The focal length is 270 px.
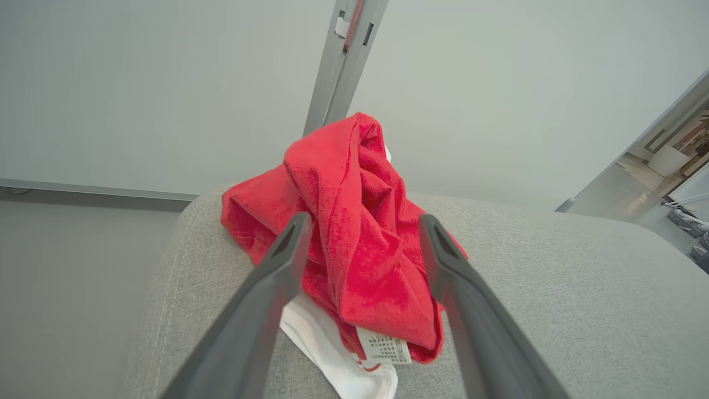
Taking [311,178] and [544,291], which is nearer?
[311,178]

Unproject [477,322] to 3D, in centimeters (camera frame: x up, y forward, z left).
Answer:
(-3.0, 6.5, -3.0)

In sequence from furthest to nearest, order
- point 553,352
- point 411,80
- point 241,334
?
point 411,80, point 553,352, point 241,334

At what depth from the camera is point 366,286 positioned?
14.0 centimetres

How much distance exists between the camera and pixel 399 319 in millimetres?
138

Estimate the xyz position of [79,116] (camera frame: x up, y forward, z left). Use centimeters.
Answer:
(14.2, 44.2, 46.7)

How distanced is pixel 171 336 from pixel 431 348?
17.0 cm

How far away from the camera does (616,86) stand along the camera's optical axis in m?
0.65

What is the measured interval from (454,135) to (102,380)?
0.79 metres

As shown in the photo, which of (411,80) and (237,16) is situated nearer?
(237,16)

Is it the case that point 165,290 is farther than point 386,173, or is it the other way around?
point 165,290

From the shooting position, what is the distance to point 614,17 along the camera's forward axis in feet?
1.70

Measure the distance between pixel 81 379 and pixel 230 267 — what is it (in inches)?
15.56

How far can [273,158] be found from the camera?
590 millimetres

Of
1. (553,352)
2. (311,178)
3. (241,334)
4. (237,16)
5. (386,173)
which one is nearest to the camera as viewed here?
(241,334)

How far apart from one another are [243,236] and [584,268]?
1.412 ft

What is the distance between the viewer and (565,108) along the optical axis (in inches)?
26.14

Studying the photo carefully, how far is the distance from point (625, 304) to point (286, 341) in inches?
16.25

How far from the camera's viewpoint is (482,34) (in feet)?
1.64

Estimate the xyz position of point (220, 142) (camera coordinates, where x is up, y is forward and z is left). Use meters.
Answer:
(0.113, 0.537, 0.263)

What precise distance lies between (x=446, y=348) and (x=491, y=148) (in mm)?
629

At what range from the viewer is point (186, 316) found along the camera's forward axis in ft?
0.62

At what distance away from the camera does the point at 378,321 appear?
0.14 meters
